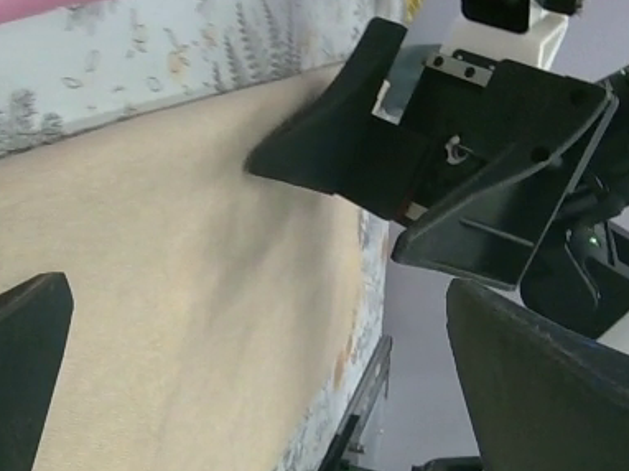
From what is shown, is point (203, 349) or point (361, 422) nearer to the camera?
point (203, 349)

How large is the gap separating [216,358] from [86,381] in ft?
0.354

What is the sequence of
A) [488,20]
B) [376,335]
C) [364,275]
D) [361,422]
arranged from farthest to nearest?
[376,335] > [361,422] > [364,275] > [488,20]

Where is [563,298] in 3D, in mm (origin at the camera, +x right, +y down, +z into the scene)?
(149, 38, 402)

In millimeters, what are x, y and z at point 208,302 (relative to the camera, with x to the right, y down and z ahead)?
(-49, 30, 295)

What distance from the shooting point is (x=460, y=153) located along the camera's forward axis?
1.148 feet

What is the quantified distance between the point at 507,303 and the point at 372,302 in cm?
62.0

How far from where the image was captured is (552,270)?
396mm

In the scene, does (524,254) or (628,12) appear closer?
(524,254)

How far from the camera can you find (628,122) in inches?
14.21

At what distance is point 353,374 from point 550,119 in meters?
0.433

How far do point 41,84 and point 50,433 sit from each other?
104mm

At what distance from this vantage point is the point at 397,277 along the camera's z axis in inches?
33.42

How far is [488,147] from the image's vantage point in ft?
1.063

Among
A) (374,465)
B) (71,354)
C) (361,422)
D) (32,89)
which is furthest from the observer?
(374,465)

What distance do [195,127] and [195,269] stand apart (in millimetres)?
61

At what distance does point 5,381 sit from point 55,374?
0.027m

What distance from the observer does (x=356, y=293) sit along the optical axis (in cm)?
64.4

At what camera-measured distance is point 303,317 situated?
0.459 m

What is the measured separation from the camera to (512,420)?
0.373 feet

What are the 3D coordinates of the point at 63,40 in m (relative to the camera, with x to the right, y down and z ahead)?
(-0.071, -0.055, 0.176)

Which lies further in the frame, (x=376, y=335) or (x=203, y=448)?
(x=376, y=335)

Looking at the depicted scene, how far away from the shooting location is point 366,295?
69.9 centimetres
